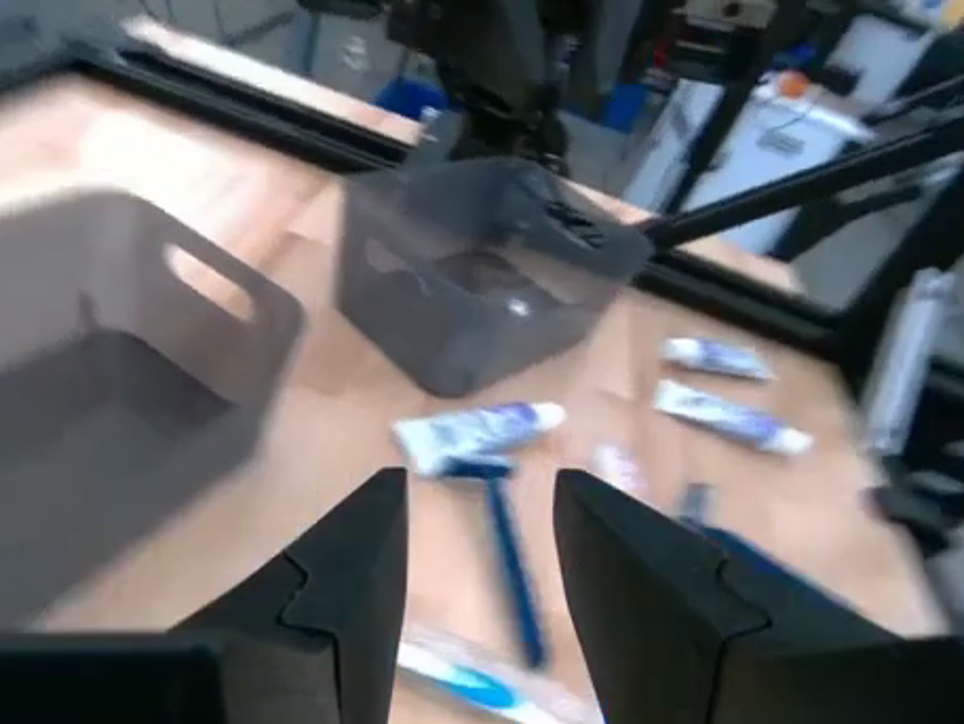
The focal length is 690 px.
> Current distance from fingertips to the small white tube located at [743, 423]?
42.1 cm
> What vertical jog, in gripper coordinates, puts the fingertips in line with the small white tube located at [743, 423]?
down by 13.0 cm
